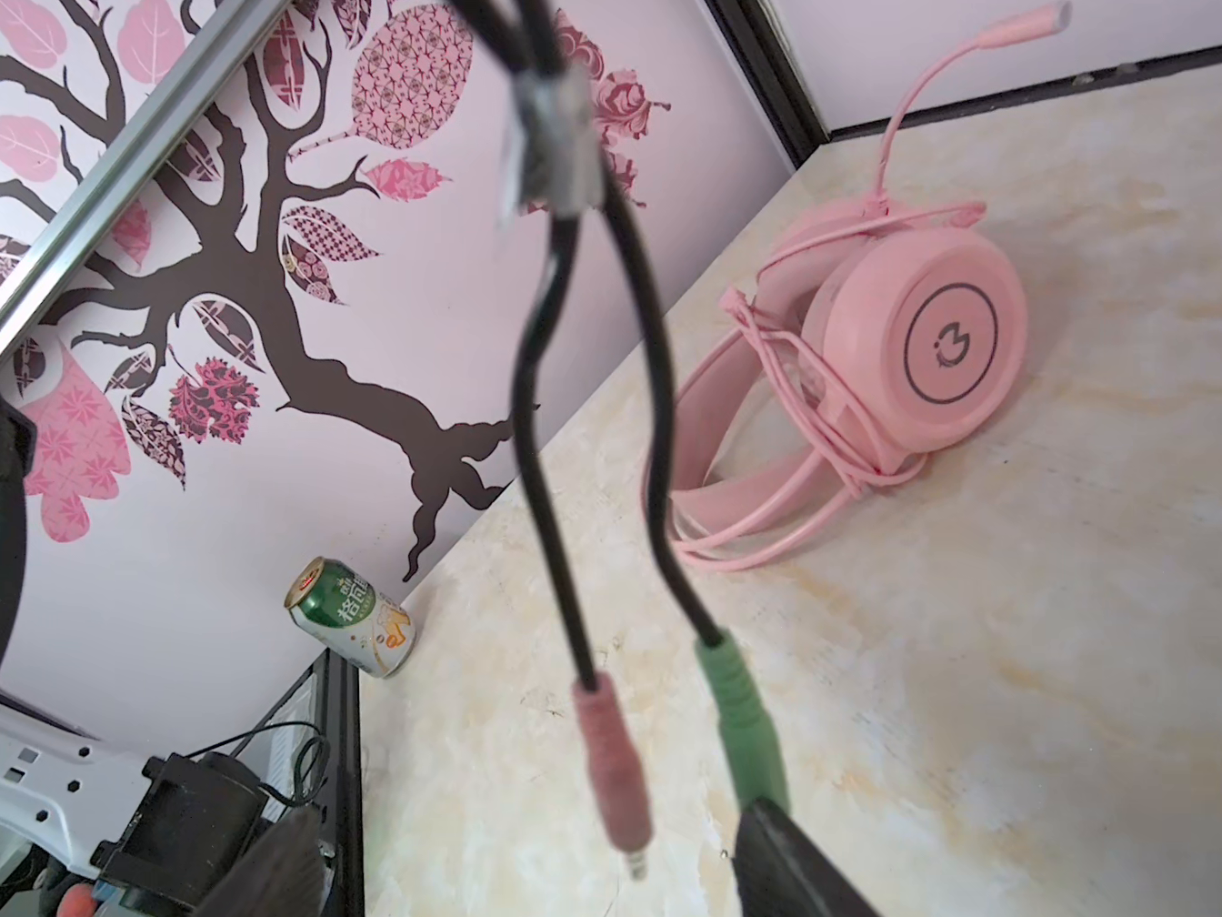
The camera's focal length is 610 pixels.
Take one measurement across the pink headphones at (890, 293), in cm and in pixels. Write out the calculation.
Actual size ~ 13.6 cm
Opposite edges: (804, 216), (1005, 396)
Apparent size = sqrt((1005 - 804)**2 + (396 - 216)**2) = 270 px
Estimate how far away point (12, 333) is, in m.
0.536
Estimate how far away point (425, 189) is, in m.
0.615
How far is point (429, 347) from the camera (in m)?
0.665
